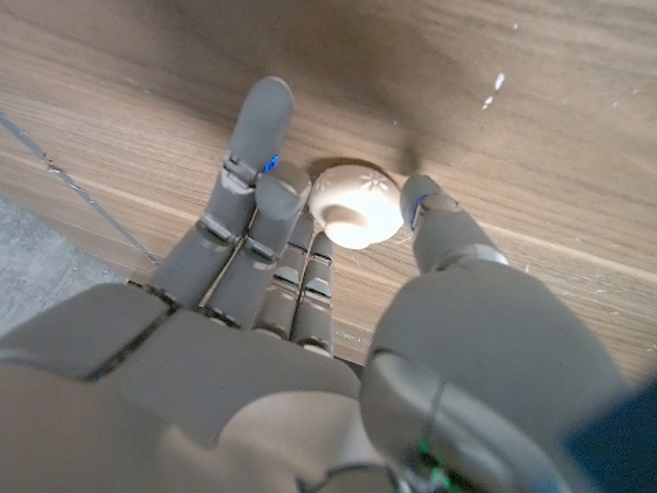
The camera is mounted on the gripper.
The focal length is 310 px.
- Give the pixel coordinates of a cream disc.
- (357, 203)
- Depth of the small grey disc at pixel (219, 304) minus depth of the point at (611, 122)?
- This photo doesn't show any small grey disc.
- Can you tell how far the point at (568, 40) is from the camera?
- The camera is 9.4 centimetres from the point at (568, 40).
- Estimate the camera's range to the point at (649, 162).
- 11.9 centimetres, roughly.
